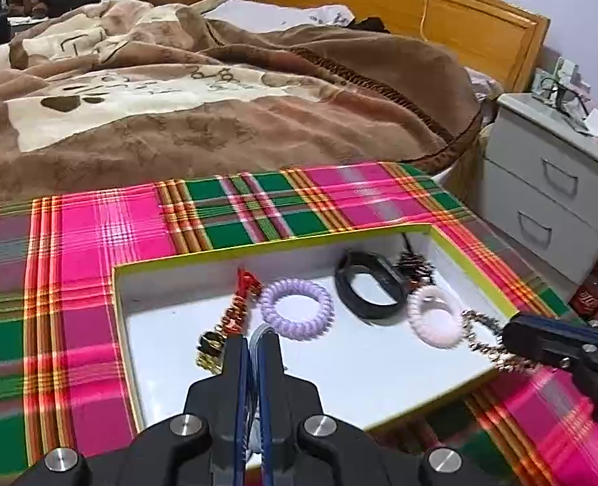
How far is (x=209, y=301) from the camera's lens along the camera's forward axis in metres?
0.28

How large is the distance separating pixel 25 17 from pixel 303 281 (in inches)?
88.99

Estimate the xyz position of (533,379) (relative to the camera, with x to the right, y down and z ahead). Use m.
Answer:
(0.195, 0.110, 0.276)

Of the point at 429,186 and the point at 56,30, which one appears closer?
the point at 429,186

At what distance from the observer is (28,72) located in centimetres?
74.2

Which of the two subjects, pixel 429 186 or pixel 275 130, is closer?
pixel 429 186

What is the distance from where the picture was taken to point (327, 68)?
0.97 metres

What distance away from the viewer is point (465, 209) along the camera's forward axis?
47.5cm

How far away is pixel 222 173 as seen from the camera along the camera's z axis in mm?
556

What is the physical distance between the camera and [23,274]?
0.26m

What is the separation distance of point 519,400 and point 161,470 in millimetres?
289

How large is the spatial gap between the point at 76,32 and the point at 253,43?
570 millimetres

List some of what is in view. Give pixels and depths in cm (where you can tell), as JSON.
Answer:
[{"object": "gold chain", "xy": [489, 340]}, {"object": "brown blanket", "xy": [104, 112], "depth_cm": 62.1}, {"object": "white nightstand", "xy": [561, 177], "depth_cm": 78.7}]

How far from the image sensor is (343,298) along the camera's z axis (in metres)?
0.30

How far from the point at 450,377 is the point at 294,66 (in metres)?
0.92

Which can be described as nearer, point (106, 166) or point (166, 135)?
point (106, 166)

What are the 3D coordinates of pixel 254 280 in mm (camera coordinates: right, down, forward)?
(-32, 27, 286)

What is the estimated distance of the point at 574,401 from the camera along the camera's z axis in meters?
0.26
